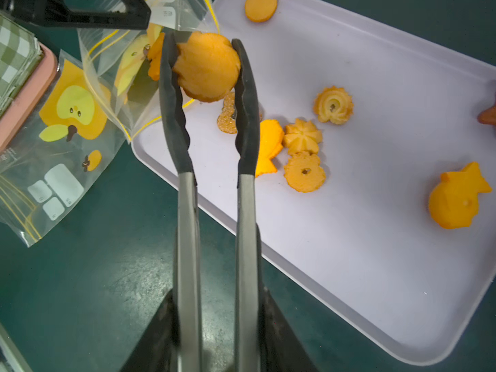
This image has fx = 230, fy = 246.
Trimming the image upward from its lower edge, which of the orange fish at (454, 200) or the round orange cookie at (208, 66) is the first to be trimmed off?
the orange fish
If the arm must approach the orange fish at (454, 200) from the side without crossing over the round orange cookie at (208, 66) in the image, should it come from the left or right?
right
If a robot used the orange fish at (454, 200)'s position as its estimate of where the round orange cookie at (208, 66) is, which way would that estimate be off in the image, right or left?
right
Suppose you tipped the photo onto its side so its top edge faced right. Which of the orange fish at (454, 200) or the round orange cookie at (208, 66) would sit nearer the right edge?
the round orange cookie
